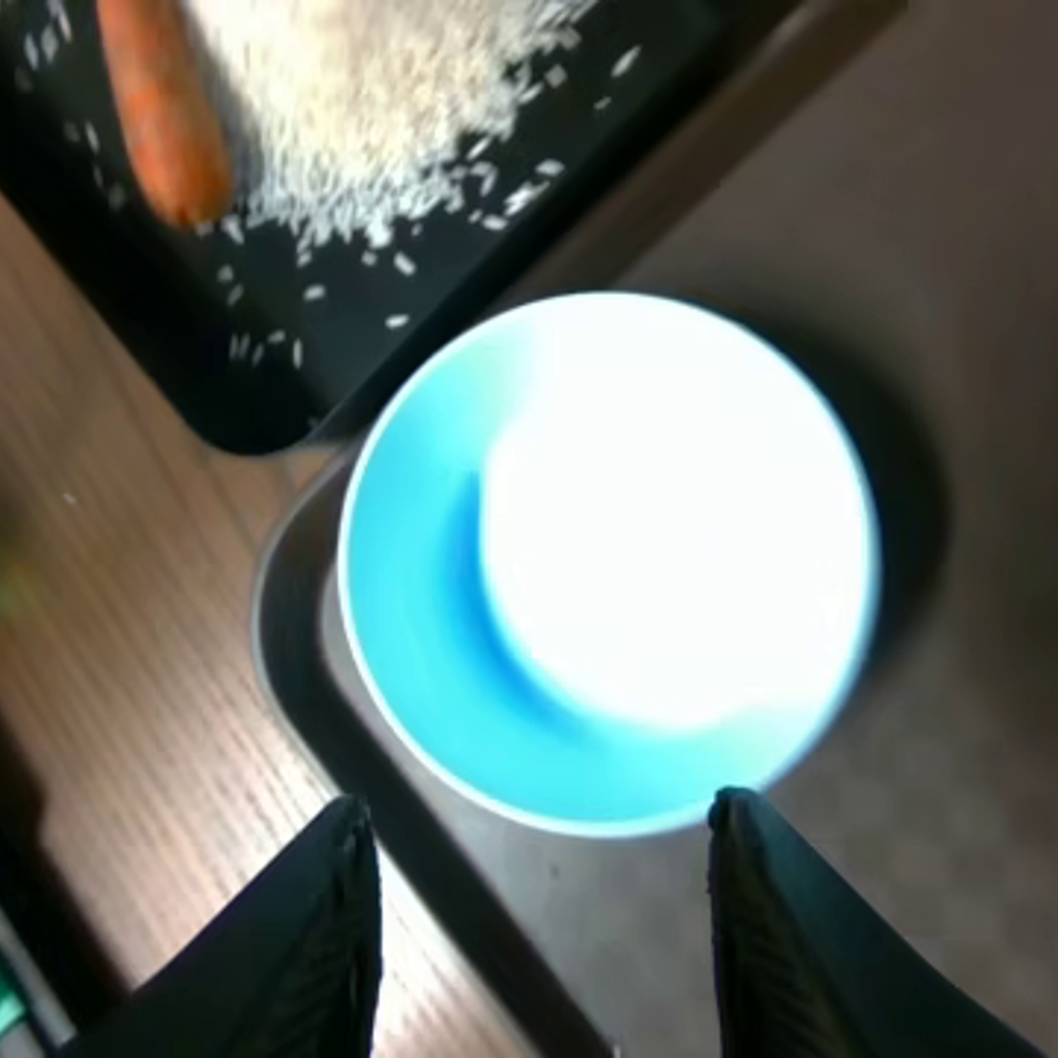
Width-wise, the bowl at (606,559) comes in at 119 millimetres.
